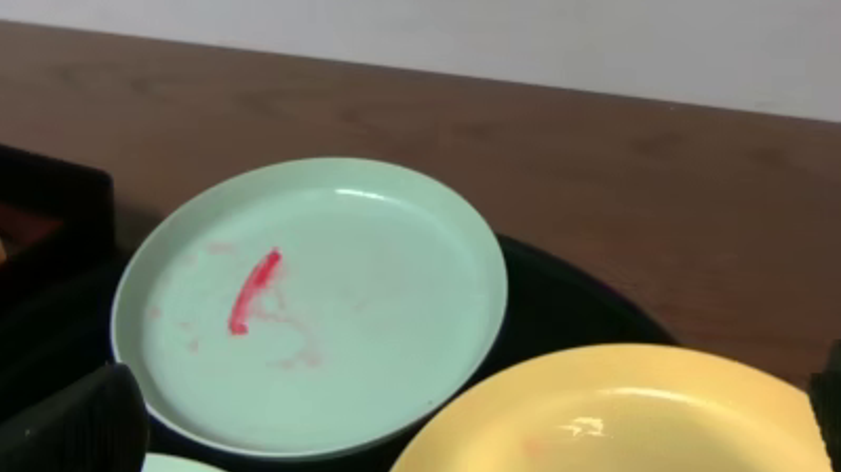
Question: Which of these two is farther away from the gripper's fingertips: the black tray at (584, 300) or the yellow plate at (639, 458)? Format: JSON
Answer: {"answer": "black tray"}

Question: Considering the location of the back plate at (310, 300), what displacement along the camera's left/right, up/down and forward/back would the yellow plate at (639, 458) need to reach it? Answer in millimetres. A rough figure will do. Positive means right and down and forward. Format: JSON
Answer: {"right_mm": -149, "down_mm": -51, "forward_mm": 67}

